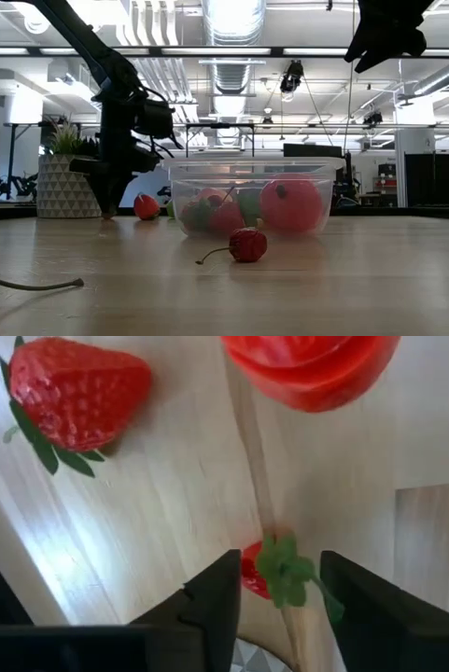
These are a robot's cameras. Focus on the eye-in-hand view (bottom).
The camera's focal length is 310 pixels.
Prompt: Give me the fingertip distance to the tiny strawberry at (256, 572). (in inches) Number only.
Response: 0.4

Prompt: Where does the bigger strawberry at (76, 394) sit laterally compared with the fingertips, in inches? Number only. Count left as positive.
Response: 2.3

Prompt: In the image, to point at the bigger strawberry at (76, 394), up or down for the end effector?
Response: up

